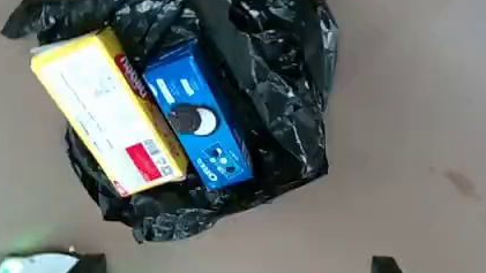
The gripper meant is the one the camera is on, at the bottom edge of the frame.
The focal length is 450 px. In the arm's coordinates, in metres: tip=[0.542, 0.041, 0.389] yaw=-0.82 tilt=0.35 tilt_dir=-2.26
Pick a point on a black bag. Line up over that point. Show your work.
Black bag: pixel (263, 31)
Where the gripper would land: (245, 26)
Offset right in the picture ≈ 0.018 m
Offset up in the picture ≈ -0.006 m
Picture right, in the arm's axes = (cos(yaw), sin(yaw)) = (cos(-0.82), sin(-0.82)) = (0.682, -0.731)
Picture up, in the arm's axes = (-sin(yaw), cos(yaw)) = (0.731, 0.682)
Move = offset right × picture right + offset up × picture up = 0.018 × (0.682, -0.731) + (-0.006) × (0.731, 0.682) = (0.008, -0.017) m
Goal = tip + move = (0.542, 0.041) + (0.008, -0.017) = (0.550, 0.024) m
Distance to move = √(0.008² + (-0.017)²) = 0.019 m
Lined up before moving (within 0.02 m)? 0.019 < 0.02, so yes
